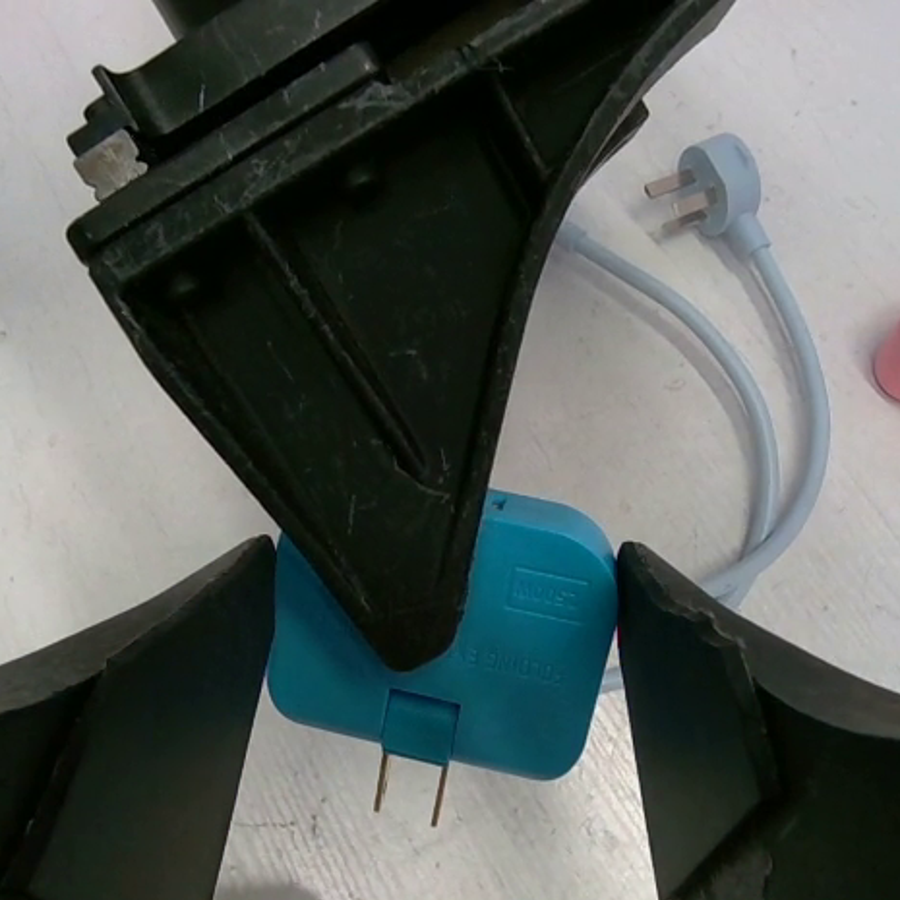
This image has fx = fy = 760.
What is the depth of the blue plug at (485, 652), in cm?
14.6
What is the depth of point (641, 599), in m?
0.125
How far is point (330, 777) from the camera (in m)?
0.253
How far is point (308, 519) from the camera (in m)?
0.121
